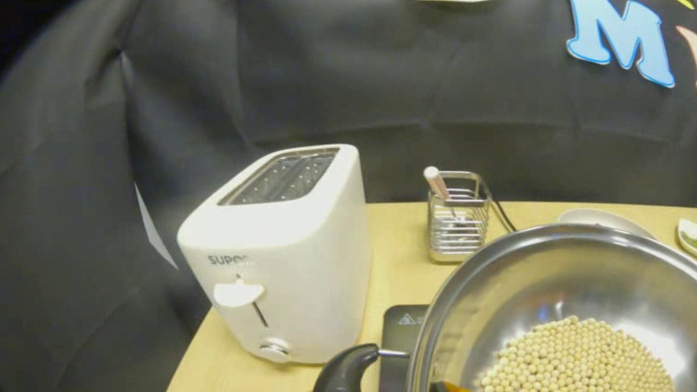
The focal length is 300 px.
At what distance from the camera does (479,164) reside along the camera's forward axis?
1.785 feet

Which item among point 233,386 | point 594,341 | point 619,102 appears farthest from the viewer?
point 619,102

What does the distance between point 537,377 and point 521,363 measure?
19 millimetres

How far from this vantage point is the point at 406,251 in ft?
1.41

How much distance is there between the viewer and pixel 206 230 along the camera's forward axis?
201 millimetres

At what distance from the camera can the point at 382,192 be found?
596 millimetres

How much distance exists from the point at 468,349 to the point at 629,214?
59.8 cm

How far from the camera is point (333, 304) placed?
22.6 cm

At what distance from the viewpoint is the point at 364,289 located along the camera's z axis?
1.079 feet

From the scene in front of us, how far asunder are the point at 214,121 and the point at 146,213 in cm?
30.2

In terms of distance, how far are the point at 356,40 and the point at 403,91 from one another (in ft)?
0.47

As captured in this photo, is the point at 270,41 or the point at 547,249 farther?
the point at 270,41

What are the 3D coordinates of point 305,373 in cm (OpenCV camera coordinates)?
(-5.1, 19.9, 24.5)

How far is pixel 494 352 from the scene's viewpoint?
17.0 cm

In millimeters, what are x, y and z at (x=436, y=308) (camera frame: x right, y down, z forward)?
(46, 67, 139)

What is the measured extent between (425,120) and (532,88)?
23.3 cm

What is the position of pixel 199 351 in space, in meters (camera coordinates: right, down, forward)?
(-0.194, 0.201, 0.281)

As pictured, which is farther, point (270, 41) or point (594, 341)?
point (270, 41)

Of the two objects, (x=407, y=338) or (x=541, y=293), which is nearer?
(x=541, y=293)

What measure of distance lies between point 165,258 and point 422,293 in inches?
23.56

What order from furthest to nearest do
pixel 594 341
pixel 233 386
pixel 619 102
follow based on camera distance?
pixel 619 102 → pixel 233 386 → pixel 594 341

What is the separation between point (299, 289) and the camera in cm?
20.2

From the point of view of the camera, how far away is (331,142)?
56.0 centimetres
